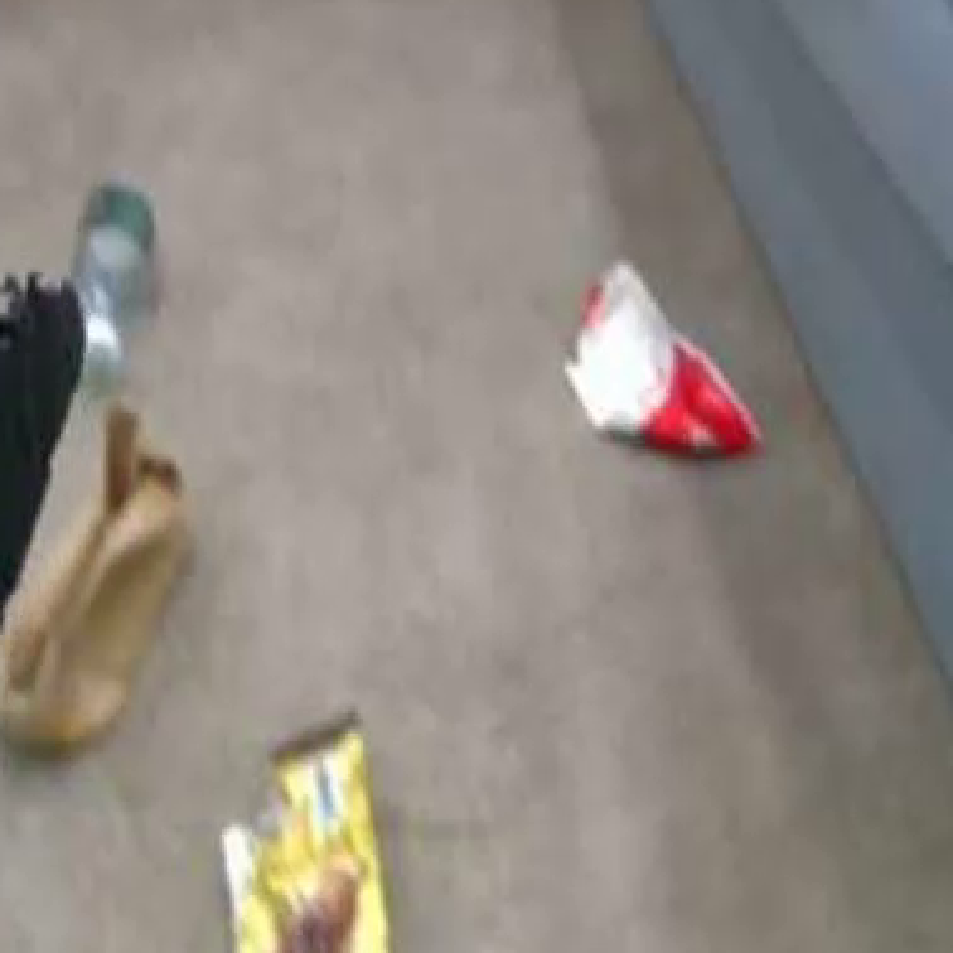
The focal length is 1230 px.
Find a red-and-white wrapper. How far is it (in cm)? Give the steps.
Position in the image: (649, 386)
Endpoints: (586, 315), (706, 455)
Size in pixels = √((706 − 586)² + (455 − 315)²) = 184 px
True size ≈ 12.8 cm
Distance = focal length × true size / size in pixels = 1230 × 12.8 / 184 = 85.6 cm
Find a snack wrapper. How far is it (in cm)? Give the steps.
Position in the image: (303, 871)
Endpoints: (233, 941), (385, 922)
Size in pixels = √((385 − 233)² + (941 − 922)²) = 153 px
True size ≈ 7.1 cm
Distance = focal length × true size / size in pixels = 1230 × 7.1 / 153 = 57.1 cm
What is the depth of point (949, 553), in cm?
70.0
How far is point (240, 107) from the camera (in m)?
1.276
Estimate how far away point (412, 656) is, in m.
0.717
